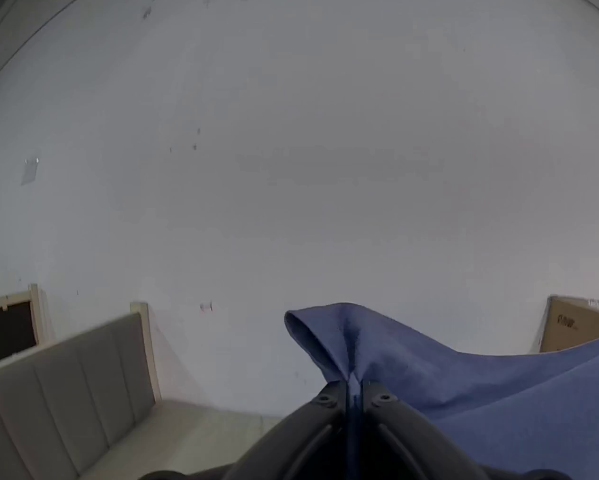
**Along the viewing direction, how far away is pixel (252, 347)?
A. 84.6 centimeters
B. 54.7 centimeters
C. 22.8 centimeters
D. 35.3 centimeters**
A

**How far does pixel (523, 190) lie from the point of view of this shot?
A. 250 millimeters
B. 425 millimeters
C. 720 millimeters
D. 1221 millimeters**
C

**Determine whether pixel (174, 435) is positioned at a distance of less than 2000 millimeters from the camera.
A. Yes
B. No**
A

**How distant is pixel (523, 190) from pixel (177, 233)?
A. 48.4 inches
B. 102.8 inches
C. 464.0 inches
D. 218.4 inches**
A

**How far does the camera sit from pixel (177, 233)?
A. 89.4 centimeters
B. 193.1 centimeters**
A

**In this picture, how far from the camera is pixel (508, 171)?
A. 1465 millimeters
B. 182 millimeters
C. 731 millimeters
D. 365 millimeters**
C

